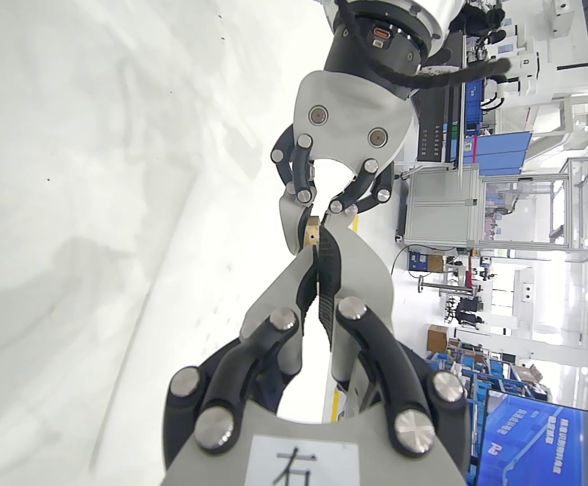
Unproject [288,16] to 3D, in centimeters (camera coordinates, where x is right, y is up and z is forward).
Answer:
(-0.6, 33.1, 38.4)

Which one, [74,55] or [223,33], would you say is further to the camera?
[223,33]

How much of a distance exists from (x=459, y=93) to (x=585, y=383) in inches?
238.21

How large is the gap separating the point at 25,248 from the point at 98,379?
4.70 inches

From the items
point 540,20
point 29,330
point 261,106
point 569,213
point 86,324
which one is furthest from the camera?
point 540,20

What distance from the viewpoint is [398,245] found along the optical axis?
137.27 inches

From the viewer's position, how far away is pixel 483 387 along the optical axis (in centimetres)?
443.0

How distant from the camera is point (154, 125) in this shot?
0.820ft

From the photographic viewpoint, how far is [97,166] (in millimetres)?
216

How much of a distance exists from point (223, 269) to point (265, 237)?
78 millimetres

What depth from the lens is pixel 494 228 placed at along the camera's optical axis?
3081 millimetres

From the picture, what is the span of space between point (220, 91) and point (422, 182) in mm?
3528

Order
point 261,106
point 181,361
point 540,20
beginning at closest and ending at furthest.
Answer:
1. point 181,361
2. point 261,106
3. point 540,20

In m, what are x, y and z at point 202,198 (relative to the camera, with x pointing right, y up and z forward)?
(-0.096, 0.047, 0.292)

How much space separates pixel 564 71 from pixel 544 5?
1312 mm

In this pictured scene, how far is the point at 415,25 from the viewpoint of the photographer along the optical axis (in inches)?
6.07

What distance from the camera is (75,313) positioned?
0.207 meters

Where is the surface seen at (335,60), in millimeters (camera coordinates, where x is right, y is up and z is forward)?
(26, 113, 164)

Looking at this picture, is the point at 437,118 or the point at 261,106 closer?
the point at 261,106

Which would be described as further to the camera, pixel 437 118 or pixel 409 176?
pixel 409 176

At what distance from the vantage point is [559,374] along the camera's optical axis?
4.799 metres

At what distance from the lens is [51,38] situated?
0.186m

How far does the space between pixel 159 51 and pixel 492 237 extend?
12.548 feet
